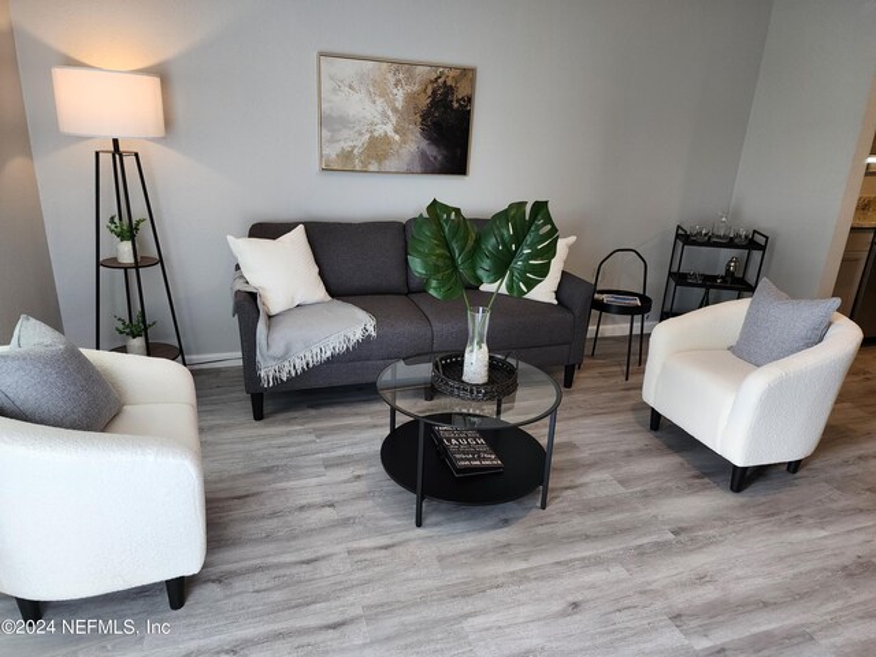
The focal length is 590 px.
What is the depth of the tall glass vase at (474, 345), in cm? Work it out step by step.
Edges: (477, 306), (474, 385)
Actual size: about 30.0 cm
Size in pixels = sqrt((477 - 474)^2 + (385 - 306)^2) = 79 px
Distance from the camera = focal length * actual size / size in pixels = 590 * 30.0 / 79 = 224.1 cm
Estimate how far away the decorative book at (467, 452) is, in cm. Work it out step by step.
Edges: (433, 427), (503, 469)
Actual size: about 33.1 cm
Size in pixels = sqrt((503 - 433)^2 + (469 - 427)^2) = 82 px
Distance from the camera = focal length * actual size / size in pixels = 590 * 33.1 / 82 = 238.2 cm
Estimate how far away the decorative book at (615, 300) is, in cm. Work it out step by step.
Edges: (594, 297), (640, 302)
Actual size: about 28.5 cm
Size in pixels = sqrt((640 - 594)^2 + (302 - 297)^2) = 46 px
Distance from the camera = focal length * actual size / size in pixels = 590 * 28.5 / 46 = 365.5 cm
